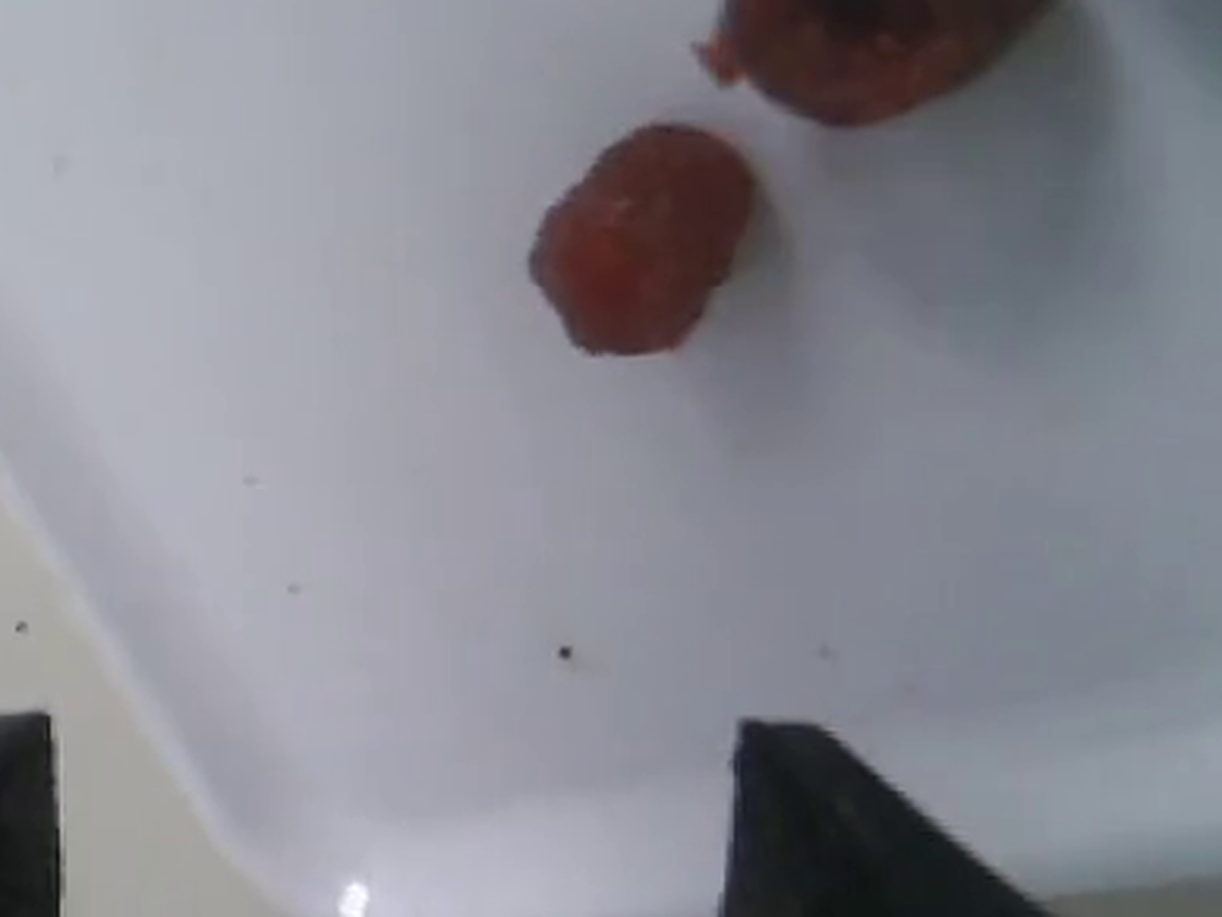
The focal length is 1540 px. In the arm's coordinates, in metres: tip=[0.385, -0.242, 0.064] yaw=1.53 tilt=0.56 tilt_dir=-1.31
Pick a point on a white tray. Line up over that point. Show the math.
White tray: at (193, 55)
Going straight down, the gripper lands at: (746, 412)
Offset right in the picture ≈ -0.076 m
Offset up in the picture ≈ 0.030 m
Picture right, in the arm's axes = (cos(yaw), sin(yaw)) = (cos(1.53), sin(1.53)) = (0.041, 0.999)
Picture up, in the arm's axes = (-sin(yaw), cos(yaw)) = (-0.999, 0.041)
Move = offset right * picture right + offset up * picture up = -0.076 * (0.041, 0.999) + 0.030 * (-0.999, 0.041) = (-0.033, -0.075) m
New position = tip + move = (0.385, -0.242) + (-0.033, -0.075) = (0.352, -0.317) m
Distance to move = sqrt((-0.033)^2 + (-0.075)^2) = 0.082 m
Lined up before moving (within 0.02 m)? 0.082 >= 0.02, so no
